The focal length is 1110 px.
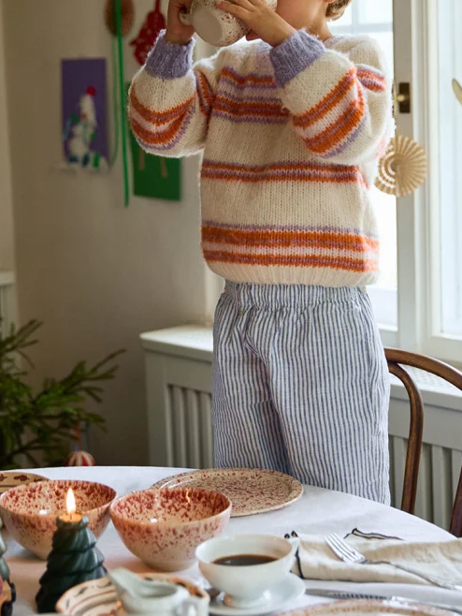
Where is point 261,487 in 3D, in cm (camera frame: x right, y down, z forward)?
(4, 23, 145)

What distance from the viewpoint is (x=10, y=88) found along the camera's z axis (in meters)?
3.14

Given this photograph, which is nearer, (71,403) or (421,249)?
(421,249)

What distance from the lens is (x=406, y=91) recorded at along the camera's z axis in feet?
7.20

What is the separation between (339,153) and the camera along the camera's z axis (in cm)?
146

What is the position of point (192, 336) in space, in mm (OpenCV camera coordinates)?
(-91, 66, 2585)

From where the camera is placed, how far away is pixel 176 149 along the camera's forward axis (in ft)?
5.45

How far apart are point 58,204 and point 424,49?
1250mm

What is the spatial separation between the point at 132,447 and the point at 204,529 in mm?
1771

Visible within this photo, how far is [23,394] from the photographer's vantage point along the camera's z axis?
267 centimetres

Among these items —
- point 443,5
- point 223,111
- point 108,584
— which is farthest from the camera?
point 443,5

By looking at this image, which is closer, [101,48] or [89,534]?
[89,534]

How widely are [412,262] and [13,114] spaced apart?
1416 mm

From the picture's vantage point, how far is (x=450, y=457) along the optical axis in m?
2.10

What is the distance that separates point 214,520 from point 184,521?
0.09 m

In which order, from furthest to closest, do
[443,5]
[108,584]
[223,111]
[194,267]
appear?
[194,267], [443,5], [223,111], [108,584]

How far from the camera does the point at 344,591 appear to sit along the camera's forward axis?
1.13 m

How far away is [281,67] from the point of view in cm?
144

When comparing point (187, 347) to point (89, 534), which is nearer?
point (89, 534)

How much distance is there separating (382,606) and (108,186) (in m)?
1.97

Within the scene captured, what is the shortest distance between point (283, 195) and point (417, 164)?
0.66 m

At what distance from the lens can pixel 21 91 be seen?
310 cm

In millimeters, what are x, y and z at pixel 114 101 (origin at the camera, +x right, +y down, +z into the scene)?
(-295, -522, 2787)
